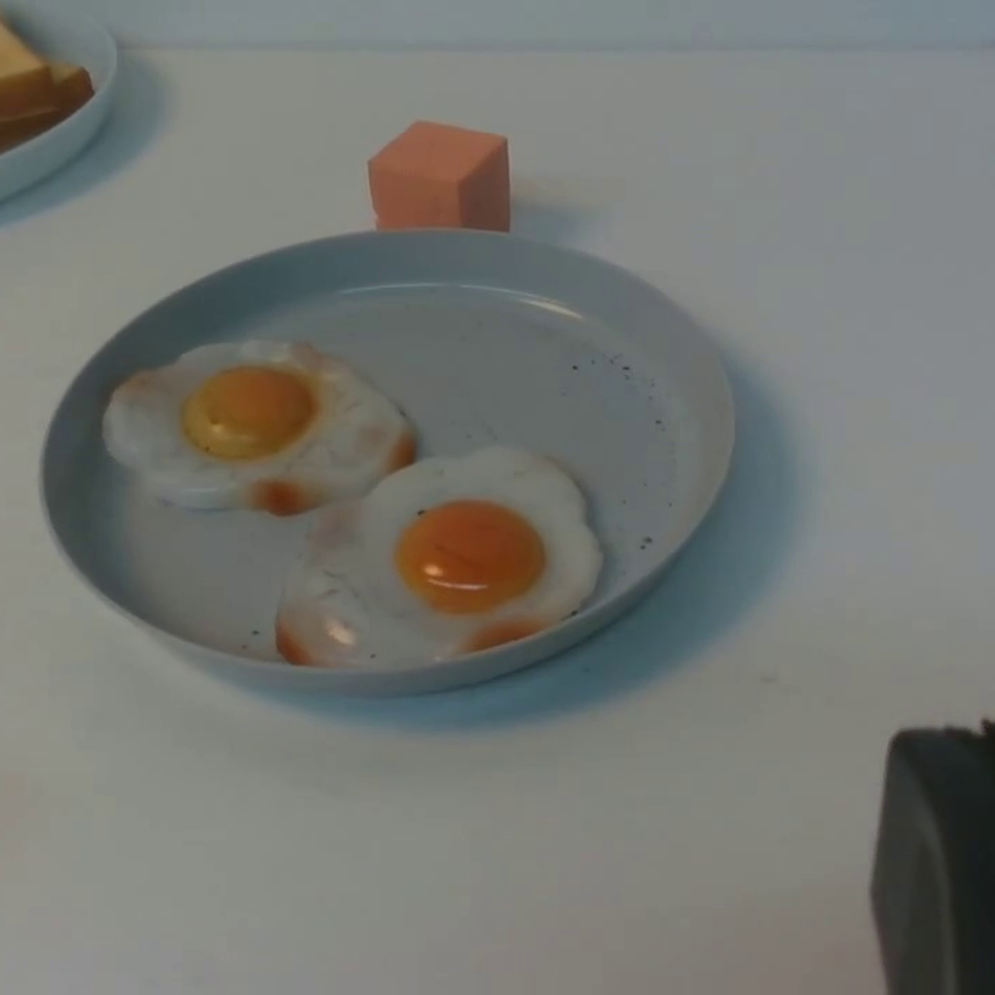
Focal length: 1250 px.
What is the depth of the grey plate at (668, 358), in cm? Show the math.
Actual size: about 18.2 cm
Edge pixels: (40, 464), (734, 464)
Apparent size = 734 - 40 = 694 px
Distance from the camera = focal length * actual size / apparent size = 1250 * 18.2 / 694 = 32.8 cm
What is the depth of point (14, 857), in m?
0.268
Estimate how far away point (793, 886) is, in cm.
25.0
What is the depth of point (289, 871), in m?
0.261
